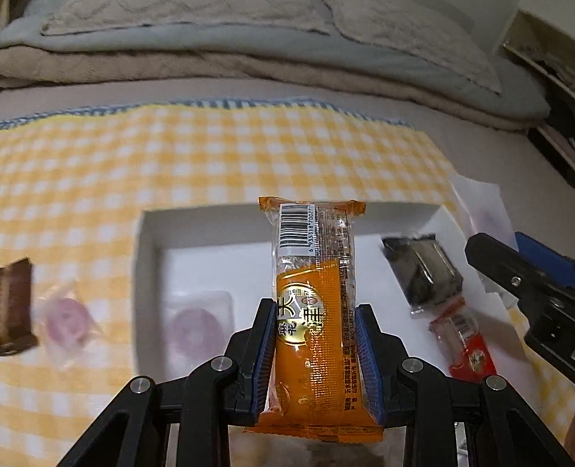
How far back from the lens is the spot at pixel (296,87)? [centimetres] 55.3 cm
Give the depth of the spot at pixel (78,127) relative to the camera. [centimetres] 30.5 cm
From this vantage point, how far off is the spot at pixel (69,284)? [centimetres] 19.3 cm
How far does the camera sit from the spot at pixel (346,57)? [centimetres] 55.1 cm
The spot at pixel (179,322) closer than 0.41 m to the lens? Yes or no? Yes
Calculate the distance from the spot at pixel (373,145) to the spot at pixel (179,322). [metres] 0.365 m
